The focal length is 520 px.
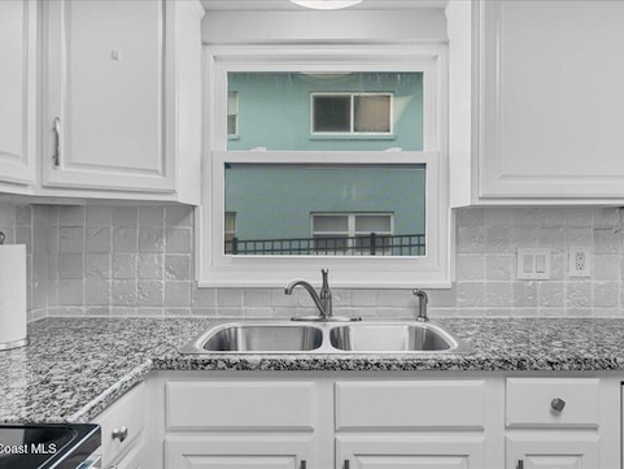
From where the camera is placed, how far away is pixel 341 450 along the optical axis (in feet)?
4.90

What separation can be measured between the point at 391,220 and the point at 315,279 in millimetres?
419

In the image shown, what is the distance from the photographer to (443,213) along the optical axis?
217cm

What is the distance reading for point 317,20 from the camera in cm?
216

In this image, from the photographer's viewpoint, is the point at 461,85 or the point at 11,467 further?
the point at 461,85

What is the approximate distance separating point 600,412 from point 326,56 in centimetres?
166

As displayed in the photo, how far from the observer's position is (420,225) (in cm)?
223

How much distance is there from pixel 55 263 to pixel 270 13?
4.49 feet

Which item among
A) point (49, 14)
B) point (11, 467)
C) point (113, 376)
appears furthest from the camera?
point (49, 14)

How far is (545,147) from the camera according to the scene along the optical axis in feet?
5.82

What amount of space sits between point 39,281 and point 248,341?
90cm

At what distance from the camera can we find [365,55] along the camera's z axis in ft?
7.20

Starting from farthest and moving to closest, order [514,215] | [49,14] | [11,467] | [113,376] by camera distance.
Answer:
[514,215]
[49,14]
[113,376]
[11,467]

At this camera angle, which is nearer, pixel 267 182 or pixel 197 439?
pixel 197 439

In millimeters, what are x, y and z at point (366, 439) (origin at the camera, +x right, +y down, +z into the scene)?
(158, 592, 1492)

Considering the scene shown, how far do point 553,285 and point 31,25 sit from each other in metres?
2.07

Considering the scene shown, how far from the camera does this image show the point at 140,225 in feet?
7.14

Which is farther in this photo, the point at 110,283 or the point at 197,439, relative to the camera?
the point at 110,283

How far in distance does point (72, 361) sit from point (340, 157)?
50.0 inches

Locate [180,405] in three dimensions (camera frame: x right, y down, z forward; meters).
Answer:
(-0.38, 0.49, 1.50)

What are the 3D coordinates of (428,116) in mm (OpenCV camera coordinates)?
(508, -513, 2236)

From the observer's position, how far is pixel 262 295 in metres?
2.16

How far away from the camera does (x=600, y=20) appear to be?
5.79 ft
